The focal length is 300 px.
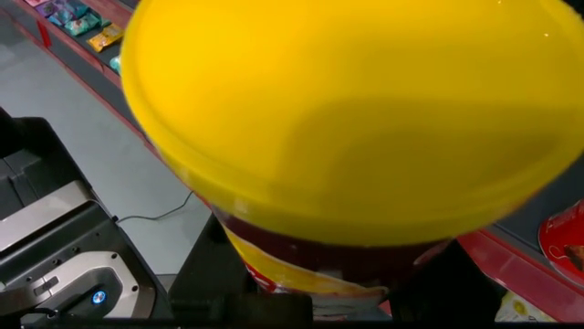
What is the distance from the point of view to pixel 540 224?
0.26 meters

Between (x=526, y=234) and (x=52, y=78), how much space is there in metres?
2.32

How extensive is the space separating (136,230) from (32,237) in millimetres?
936

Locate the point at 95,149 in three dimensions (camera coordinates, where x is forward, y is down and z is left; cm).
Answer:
(151.2, -8.4, 99.1)

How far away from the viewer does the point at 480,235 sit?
273 mm

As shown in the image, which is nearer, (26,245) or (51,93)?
(26,245)

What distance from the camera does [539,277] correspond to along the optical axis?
0.25 metres

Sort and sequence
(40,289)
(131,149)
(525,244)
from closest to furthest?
1. (525,244)
2. (40,289)
3. (131,149)

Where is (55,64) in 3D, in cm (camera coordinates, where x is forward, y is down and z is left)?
(185.3, -63.0, 146.5)

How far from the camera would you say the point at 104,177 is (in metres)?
1.43

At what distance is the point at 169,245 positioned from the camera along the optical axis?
124.3 cm

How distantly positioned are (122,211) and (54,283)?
103.2cm

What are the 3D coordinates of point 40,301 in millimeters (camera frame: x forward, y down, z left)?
(388, 174, 324)

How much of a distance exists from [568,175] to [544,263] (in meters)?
0.10

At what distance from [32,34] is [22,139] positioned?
80.49 inches

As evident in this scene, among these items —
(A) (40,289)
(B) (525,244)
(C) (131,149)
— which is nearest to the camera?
(B) (525,244)

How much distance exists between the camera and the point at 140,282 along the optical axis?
15.86 inches

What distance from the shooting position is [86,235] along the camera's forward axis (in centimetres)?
43.9

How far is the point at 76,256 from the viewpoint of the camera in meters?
0.42

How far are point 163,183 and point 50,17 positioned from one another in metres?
0.84

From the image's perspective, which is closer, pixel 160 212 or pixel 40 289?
pixel 40 289

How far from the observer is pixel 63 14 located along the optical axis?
125.4 cm

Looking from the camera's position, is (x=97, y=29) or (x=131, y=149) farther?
(x=131, y=149)
